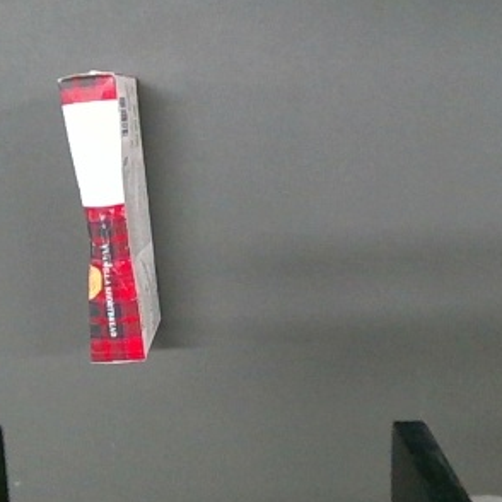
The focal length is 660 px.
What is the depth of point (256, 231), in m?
0.535
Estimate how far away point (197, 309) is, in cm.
54.7
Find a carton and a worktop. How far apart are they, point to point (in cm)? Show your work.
Carton: pixel (113, 221), depth ≈ 46.9 cm
Worktop: pixel (461, 55), depth ≈ 50.7 cm
Difference across the image ≈ 28.9 cm
Depth difference = 50.7 − 46.9 = 3.8 cm
Distance = √(difference across the image² + depth difference²) = √(28.9² + 3.8²) = 29.1 cm
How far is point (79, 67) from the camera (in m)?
0.529
